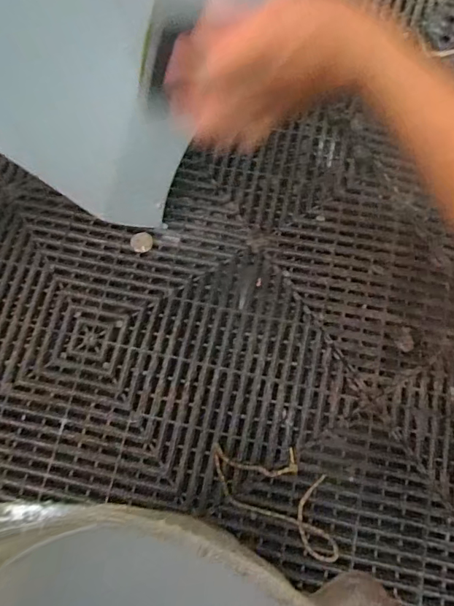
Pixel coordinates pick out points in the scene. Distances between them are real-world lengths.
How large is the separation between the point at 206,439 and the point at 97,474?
107 mm

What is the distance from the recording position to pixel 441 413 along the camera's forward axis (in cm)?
45.9

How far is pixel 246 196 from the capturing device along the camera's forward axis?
1.777ft

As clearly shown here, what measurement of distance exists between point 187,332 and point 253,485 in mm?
161

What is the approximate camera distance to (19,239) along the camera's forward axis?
51.6 cm

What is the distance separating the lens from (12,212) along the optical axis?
528 mm

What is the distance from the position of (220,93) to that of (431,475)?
38.0cm

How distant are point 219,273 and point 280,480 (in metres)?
0.217

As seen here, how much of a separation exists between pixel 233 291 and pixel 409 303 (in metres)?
0.183

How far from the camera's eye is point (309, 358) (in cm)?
48.2

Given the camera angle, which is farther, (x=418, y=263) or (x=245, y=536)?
(x=418, y=263)

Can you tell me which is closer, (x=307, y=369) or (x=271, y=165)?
(x=307, y=369)

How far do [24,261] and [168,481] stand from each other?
0.896 ft

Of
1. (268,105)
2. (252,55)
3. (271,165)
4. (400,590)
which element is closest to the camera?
(252,55)

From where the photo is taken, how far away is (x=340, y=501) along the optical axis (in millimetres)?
440

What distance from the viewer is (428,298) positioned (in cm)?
49.4

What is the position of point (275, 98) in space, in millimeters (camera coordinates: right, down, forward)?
(34, -145, 337)

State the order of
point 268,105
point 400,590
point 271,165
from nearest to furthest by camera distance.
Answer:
point 268,105 < point 400,590 < point 271,165

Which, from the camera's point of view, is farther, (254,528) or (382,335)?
(382,335)

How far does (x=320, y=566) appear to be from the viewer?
1.381 feet

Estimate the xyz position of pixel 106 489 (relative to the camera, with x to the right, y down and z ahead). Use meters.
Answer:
(-0.111, 0.173, 0.441)

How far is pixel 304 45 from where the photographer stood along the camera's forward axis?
310 millimetres

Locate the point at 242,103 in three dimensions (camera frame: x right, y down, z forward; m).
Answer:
(0.011, -0.140, 0.333)
